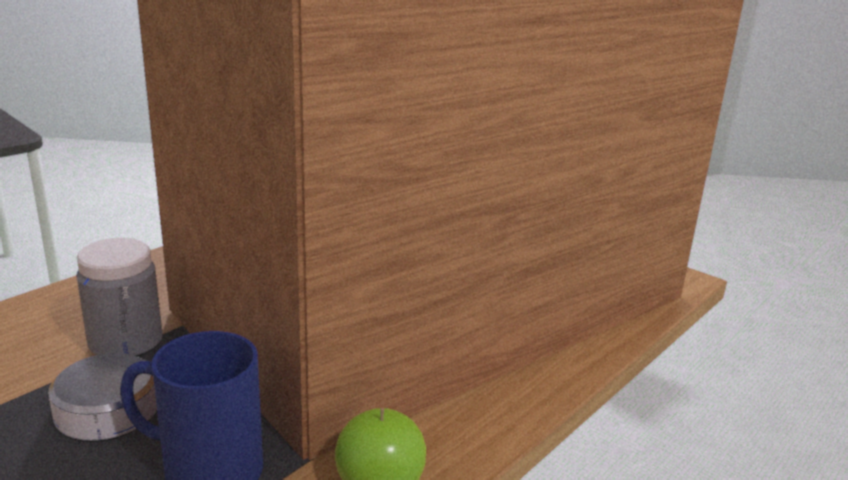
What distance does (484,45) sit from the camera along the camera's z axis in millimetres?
592

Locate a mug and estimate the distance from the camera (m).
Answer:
(203, 415), 0.560 m

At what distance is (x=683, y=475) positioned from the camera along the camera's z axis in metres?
1.596

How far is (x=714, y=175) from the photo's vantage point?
3.228 meters

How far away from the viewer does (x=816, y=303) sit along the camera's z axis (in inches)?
89.72

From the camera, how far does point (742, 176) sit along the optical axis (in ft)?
10.605

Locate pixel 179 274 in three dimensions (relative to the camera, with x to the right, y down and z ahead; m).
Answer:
(-0.243, 0.034, 0.787)

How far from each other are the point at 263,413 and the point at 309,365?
115 mm

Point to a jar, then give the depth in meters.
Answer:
(119, 296), 0.722 meters

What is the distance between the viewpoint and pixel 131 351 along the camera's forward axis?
29.49 inches

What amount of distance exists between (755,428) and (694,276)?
94.1 centimetres

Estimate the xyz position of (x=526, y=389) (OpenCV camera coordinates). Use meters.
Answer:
(0.097, 0.141, 0.746)

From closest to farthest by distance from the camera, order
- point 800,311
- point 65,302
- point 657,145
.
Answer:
point 657,145
point 65,302
point 800,311

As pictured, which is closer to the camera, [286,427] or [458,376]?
[286,427]

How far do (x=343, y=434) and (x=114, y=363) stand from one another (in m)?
0.232

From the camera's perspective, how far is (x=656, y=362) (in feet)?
6.440

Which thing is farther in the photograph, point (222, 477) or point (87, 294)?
point (87, 294)

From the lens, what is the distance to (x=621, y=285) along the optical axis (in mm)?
831

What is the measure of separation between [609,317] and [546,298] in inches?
4.61
